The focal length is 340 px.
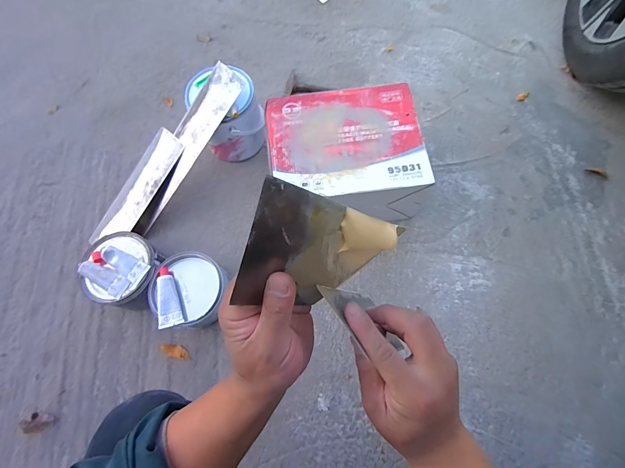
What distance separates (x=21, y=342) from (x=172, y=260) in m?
0.390

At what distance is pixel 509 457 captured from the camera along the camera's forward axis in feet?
2.133

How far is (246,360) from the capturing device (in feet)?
0.853

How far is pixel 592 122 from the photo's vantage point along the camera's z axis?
91.2 centimetres

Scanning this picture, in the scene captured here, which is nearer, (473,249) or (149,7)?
(473,249)

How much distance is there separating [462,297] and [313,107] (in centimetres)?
53.5

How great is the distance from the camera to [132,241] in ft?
2.371

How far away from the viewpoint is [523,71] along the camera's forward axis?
0.977 meters

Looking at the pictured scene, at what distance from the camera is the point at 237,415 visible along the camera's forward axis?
28.5 cm

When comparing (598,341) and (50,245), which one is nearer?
(598,341)

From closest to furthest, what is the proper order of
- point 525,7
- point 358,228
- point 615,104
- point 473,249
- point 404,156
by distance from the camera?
point 358,228, point 404,156, point 473,249, point 615,104, point 525,7

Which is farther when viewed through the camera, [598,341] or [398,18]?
[398,18]

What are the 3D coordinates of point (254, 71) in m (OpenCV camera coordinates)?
(-0.170, -0.478, 0.989)

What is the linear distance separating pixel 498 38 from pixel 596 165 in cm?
47.4

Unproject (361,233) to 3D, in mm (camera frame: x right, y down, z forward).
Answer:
(38, 0, 265)

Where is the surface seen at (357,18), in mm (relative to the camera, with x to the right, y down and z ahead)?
(142, -674, 1054)

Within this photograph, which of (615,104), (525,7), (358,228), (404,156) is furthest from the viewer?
(525,7)

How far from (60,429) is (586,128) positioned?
144.9 cm

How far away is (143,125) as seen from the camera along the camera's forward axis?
94.7 cm

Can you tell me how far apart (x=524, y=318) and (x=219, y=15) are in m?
1.222

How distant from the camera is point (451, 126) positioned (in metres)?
0.911

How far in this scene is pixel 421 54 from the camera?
1.002 metres

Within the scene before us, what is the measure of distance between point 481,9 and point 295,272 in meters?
1.209
